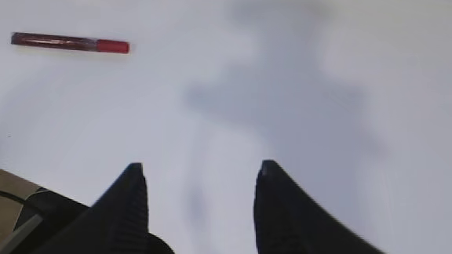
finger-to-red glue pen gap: 33.6 centimeters
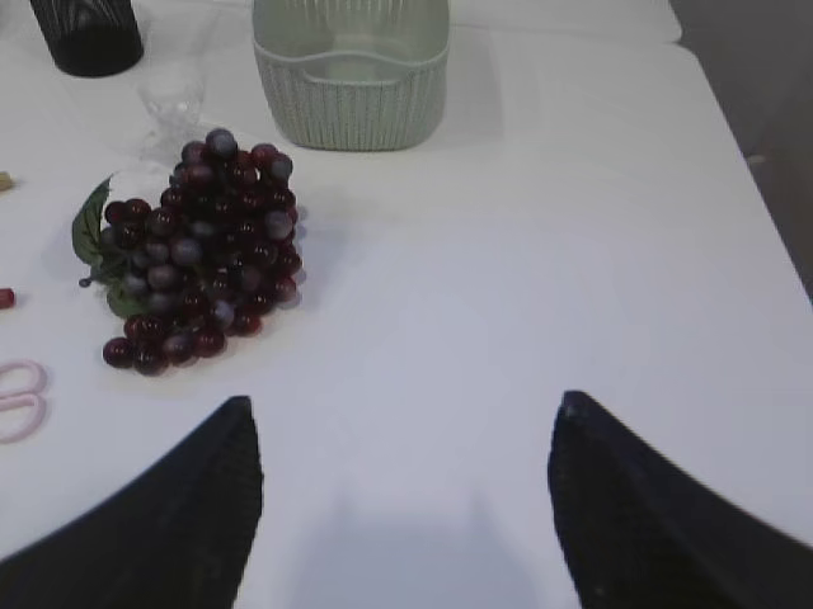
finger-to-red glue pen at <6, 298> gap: 37.7 centimeters
